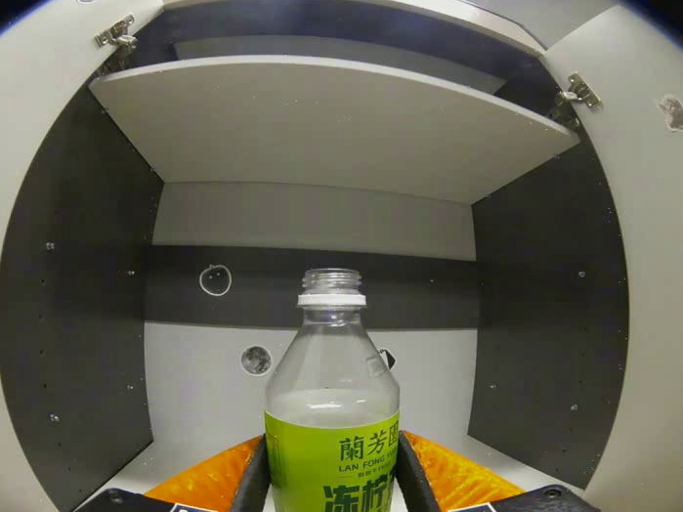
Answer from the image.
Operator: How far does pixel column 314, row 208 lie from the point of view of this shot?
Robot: 41.7 cm or so.
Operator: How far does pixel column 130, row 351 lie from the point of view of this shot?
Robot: 29.1 cm or so.
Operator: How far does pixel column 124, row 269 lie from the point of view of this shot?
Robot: 29.1 cm or so.
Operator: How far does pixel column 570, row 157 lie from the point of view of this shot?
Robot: 26.2 cm or so.
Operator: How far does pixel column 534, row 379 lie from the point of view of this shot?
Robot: 28.6 cm or so.
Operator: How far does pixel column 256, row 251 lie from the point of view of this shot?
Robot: 38.8 cm or so.
